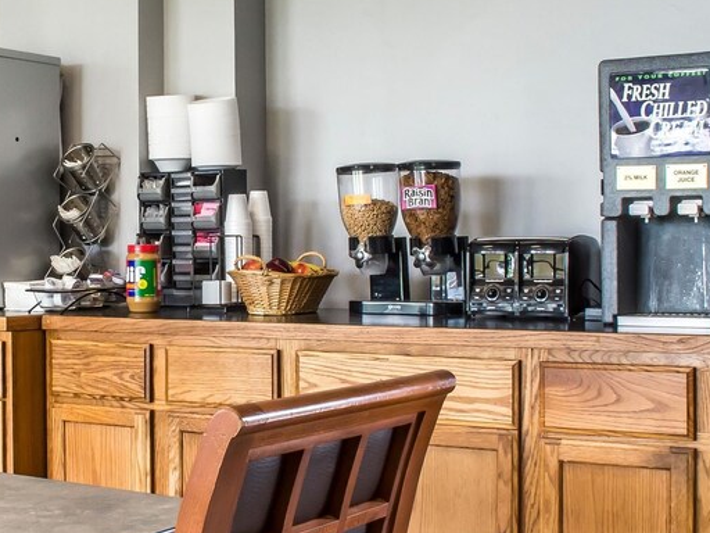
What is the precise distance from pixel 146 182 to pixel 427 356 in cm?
136

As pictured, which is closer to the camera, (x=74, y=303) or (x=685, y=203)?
(x=685, y=203)

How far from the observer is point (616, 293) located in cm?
337

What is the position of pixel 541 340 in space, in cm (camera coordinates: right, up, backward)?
(46, -18, -324)

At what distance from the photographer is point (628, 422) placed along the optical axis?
3174 millimetres

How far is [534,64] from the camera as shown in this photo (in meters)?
4.10

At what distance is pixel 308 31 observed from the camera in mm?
4497

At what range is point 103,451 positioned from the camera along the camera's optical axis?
384 centimetres

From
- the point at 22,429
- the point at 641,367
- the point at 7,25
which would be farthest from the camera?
the point at 7,25

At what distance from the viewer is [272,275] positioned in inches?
149

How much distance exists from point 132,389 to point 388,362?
84 centimetres

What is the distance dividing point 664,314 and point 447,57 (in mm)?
1325

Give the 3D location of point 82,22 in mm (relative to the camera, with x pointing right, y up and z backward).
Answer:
(-991, 887, -4556)

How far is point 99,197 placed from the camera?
444 centimetres

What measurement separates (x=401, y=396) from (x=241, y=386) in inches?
82.6

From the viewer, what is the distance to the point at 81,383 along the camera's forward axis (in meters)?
3.88

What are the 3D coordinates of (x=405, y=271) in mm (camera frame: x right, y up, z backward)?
(155, -15, -3970)

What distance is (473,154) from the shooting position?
4.20m

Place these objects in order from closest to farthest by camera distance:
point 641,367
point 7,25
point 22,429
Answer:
point 641,367 < point 22,429 < point 7,25

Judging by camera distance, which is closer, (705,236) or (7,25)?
(705,236)

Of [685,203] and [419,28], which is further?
[419,28]

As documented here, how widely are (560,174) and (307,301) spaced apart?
0.90 metres

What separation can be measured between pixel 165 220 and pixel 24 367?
2.30 feet
